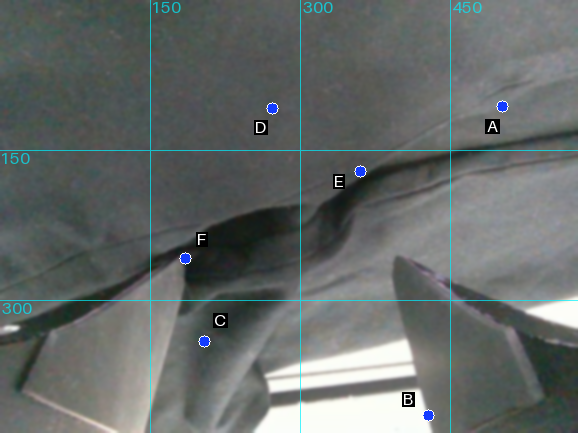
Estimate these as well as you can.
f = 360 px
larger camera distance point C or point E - Point C.
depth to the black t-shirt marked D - 10.8 centimeters.
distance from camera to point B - 11.2 centimeters.
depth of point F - 14.2 centimeters.
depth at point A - 12.1 centimeters.
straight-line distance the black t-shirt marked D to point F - 6.9 centimeters.
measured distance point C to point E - 10.8 centimeters.
